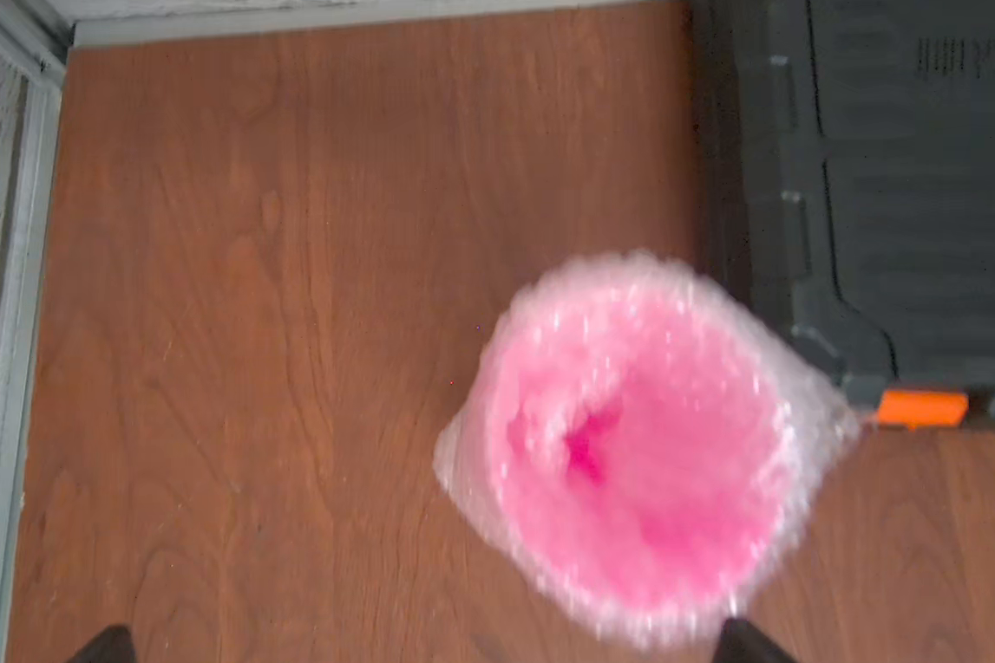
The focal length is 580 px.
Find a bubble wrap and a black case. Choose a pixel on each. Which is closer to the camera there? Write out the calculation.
Bubble wrap: pixel (643, 439), depth ≈ 18.8 cm
Black case: pixel (990, 31), depth ≈ 28.1 cm
Compare the depths: 18.8 < 28.1
Closer: bubble wrap
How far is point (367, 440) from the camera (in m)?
0.34
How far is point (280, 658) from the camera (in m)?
0.32
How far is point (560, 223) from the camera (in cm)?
35.8
